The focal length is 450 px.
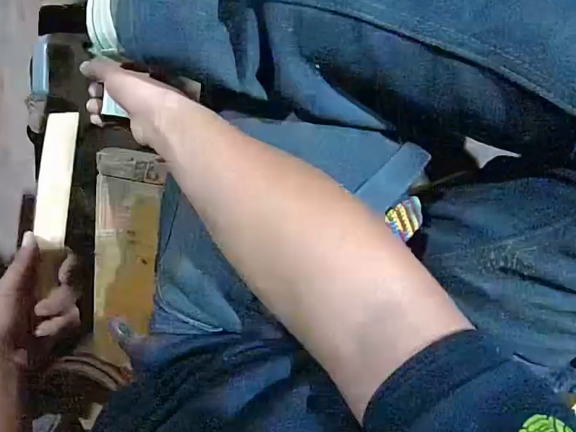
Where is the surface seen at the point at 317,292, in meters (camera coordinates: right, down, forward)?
(0.016, 0.041, 0.241)

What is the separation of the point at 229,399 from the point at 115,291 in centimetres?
36.6

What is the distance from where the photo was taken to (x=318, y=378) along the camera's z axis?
0.250 metres

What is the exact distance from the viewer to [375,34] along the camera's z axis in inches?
10.12

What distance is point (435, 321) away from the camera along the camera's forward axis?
21.4 centimetres

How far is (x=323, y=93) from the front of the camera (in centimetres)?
30.3

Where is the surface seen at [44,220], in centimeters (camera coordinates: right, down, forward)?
(-21.3, -0.1, 35.4)

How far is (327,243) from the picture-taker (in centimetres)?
23.9

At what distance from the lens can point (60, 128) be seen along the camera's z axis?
355 mm

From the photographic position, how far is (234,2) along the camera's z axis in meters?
0.266

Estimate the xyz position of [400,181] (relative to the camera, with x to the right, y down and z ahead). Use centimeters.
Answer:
(8.4, -2.7, 32.4)

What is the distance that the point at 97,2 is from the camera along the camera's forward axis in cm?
29.9

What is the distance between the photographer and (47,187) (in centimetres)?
35.3
